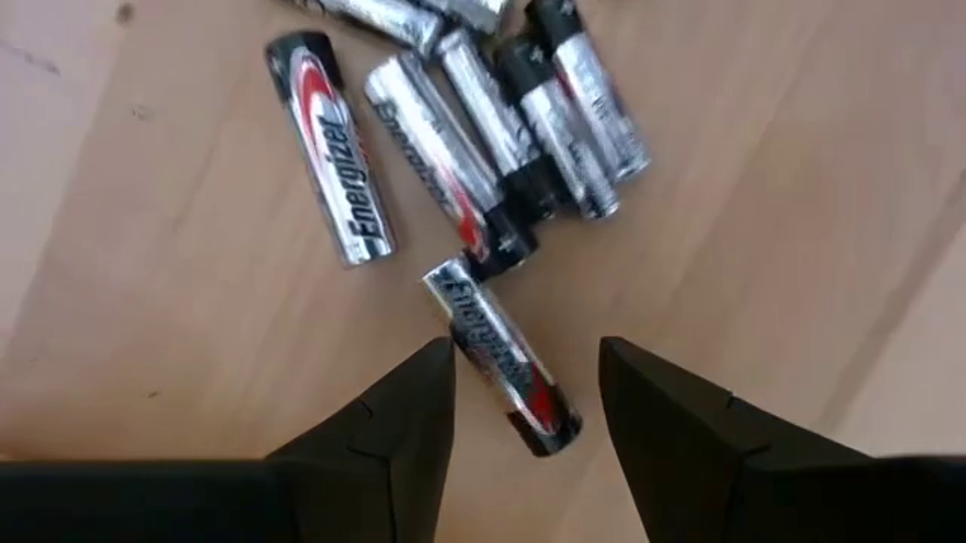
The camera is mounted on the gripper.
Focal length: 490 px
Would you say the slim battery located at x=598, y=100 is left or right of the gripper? Right!
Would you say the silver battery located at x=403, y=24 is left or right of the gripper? Left!
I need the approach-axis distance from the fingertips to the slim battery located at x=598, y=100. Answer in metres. 0.011 m from the fingertips.
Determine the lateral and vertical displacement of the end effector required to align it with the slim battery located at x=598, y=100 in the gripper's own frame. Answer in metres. Move 0.013 m right and 0.055 m up.
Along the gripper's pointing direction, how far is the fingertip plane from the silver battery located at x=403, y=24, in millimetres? 13 mm.
